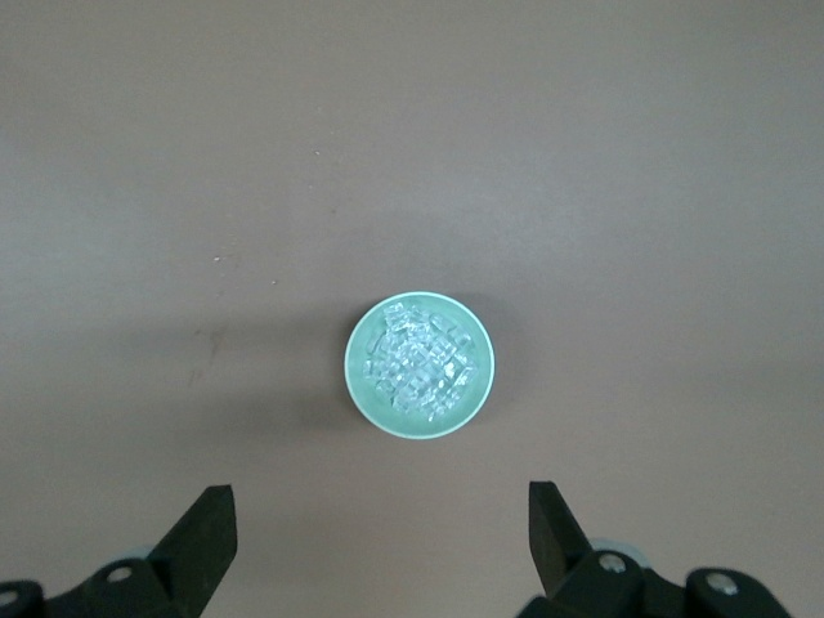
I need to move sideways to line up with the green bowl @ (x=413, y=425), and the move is 0.013 meters right.
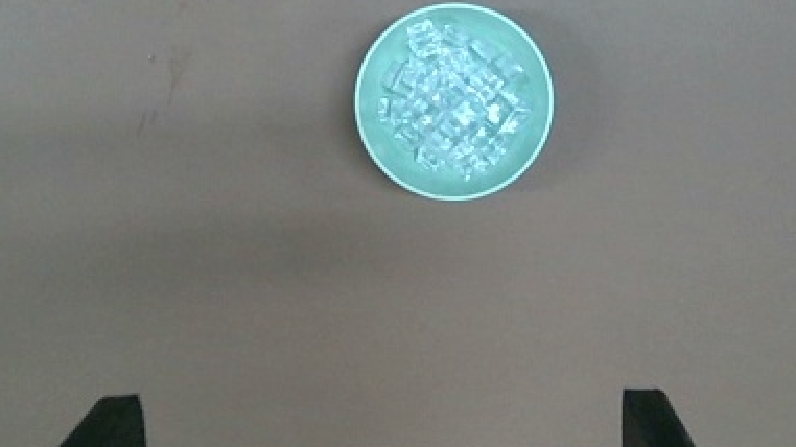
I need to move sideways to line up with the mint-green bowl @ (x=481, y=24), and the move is 0.045 meters right.
